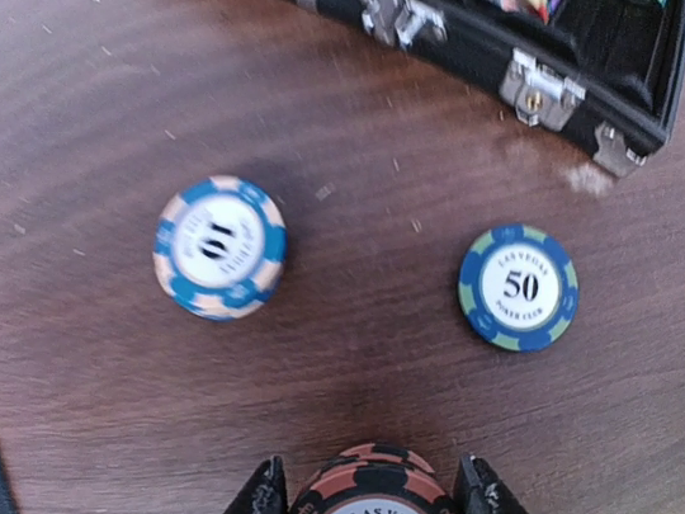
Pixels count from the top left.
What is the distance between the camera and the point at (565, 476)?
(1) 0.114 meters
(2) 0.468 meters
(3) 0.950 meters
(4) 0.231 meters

(1) 0.114 meters

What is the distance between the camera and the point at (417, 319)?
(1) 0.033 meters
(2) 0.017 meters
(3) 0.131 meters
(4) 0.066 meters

(3) 0.131 meters

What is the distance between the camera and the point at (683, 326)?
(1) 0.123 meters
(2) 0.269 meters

(1) 0.123 meters

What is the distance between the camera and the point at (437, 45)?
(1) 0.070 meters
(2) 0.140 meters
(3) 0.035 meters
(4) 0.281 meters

(2) 0.140 meters

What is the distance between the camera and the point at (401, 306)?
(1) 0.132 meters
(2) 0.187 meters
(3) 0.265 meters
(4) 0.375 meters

(1) 0.132 meters

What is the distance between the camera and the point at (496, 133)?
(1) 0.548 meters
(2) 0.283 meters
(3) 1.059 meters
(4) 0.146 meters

(4) 0.146 meters

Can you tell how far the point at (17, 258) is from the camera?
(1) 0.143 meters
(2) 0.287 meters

(1) 0.143 meters

